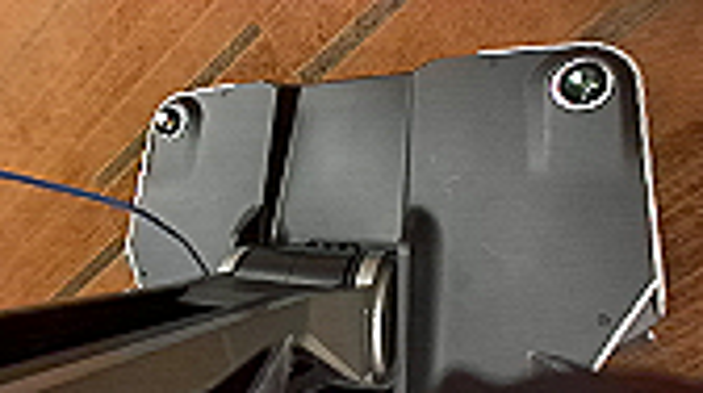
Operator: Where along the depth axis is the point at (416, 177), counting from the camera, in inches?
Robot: The point at (416, 177) is at a depth of 16.5 in.
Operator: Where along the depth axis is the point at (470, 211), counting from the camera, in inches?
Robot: The point at (470, 211) is at a depth of 15.6 in.
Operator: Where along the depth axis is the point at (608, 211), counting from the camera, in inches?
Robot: The point at (608, 211) is at a depth of 14.1 in.
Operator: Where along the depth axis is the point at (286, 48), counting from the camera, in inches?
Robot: The point at (286, 48) is at a depth of 32.9 in.
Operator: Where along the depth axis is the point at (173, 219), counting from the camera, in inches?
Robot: The point at (173, 219) is at a depth of 21.2 in.
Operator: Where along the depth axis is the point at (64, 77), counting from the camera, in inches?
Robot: The point at (64, 77) is at a depth of 43.1 in.
